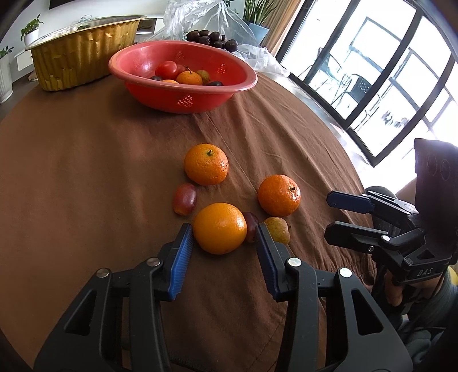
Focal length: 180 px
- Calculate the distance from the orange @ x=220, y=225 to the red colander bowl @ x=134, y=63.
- 25.3 centimetres
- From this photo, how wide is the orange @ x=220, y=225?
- 3.5 centimetres
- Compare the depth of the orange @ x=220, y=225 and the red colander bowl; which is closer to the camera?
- the orange
